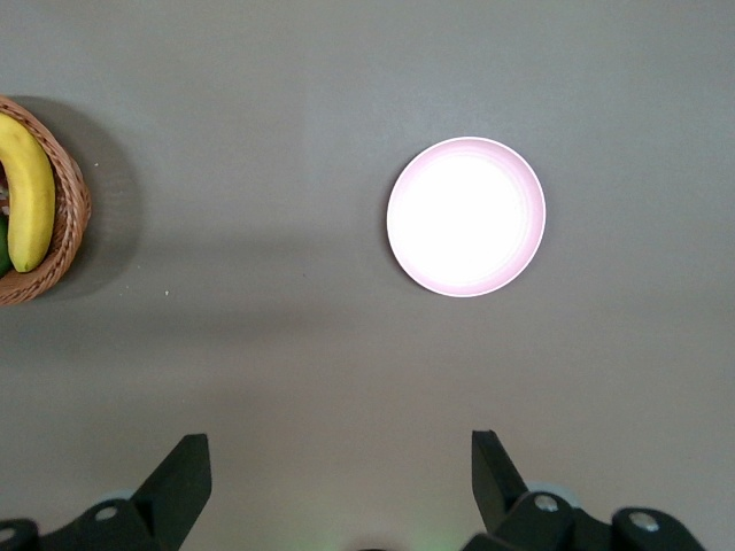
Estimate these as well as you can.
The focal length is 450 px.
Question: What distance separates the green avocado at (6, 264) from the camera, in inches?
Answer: 20.7 inches

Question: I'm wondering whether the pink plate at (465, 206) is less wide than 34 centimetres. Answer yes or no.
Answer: Yes

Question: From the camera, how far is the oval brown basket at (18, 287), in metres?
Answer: 0.521 metres

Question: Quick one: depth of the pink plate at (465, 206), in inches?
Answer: 22.2 inches

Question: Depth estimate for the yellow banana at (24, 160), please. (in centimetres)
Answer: 47.7 centimetres

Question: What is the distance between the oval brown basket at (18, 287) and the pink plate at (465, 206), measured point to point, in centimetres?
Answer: 54.8 centimetres

